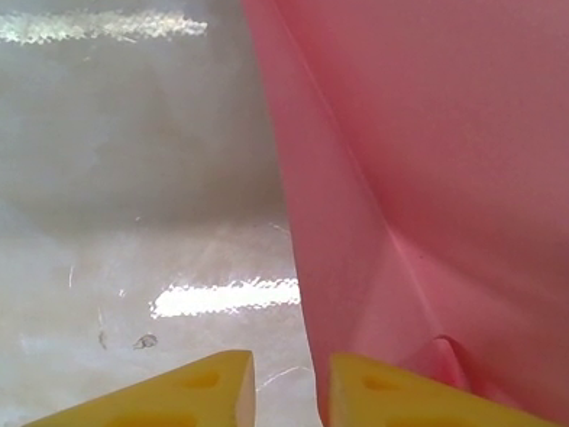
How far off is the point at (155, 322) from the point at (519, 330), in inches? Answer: 3.3
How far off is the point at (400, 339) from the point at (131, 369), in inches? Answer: 2.5
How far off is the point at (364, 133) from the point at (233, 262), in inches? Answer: 1.7
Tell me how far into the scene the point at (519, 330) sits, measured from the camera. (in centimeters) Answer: 13.1
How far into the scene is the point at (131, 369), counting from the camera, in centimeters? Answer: 14.1
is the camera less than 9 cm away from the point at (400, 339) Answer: No
